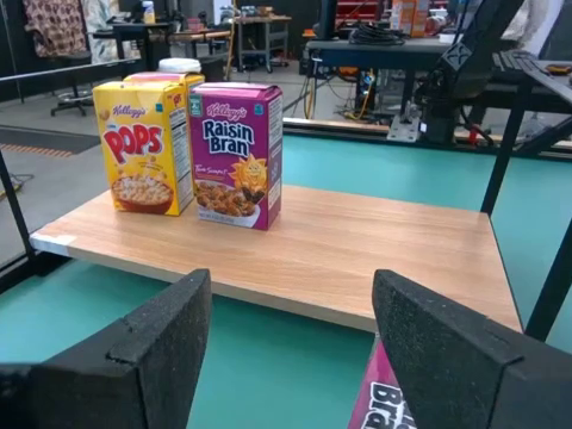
**Question:** Estimate how far from the lens the spot at pixel (x=316, y=57) is. Answer in inches. Answer in a sentence.
**Answer:** Its depth is about 45.6 inches.

**Question:** In terms of distance from the camera, does the spot at pixel (x=206, y=138) exceed the spot at pixel (x=266, y=372)?
**Answer:** Yes.

**Question:** Please report the distance between the lens and the spot at pixel (x=75, y=51). Answer in inches. Tell me briefly.
**Answer:** Roughly 144.0 inches.

**Question:** which is nearer, the spot at pixel (x=192, y=263) or the spot at pixel (x=68, y=162)
Answer in a sentence.
**Answer:** That would be the spot at pixel (x=192, y=263).

**Question:** Give me the depth of the spot at pixel (x=166, y=333). Answer in inches. Answer in a sentence.
**Answer:** I'd estimate 2.7 inches.

**Question:** Please compute the straight-line distance between the spot at pixel (x=266, y=372) and the spot at pixel (x=316, y=57). Answer in inches. Tell me briefly.
**Answer:** Roughly 42.0 inches in a straight line.

